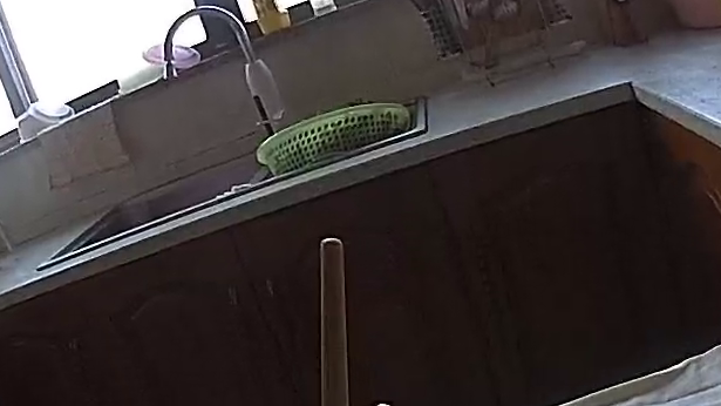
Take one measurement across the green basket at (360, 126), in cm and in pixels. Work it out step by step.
Real size ≈ 30.1 cm
Edges: (259, 162), (408, 106)
Size in pixels = √((408 − 259)² + (162 − 106)²) = 159 px
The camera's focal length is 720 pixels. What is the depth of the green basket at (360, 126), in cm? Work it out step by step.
Distance from the camera = focal length × real size / size in pixels = 720 × 30.1 / 159 = 136.3 cm
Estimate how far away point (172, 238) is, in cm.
128.3
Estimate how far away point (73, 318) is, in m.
1.38
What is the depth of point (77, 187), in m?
1.87
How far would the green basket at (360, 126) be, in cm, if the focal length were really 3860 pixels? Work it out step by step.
Distance from the camera = focal length × real size / size in pixels = 3860 × 30.1 / 159 = 730.7 cm
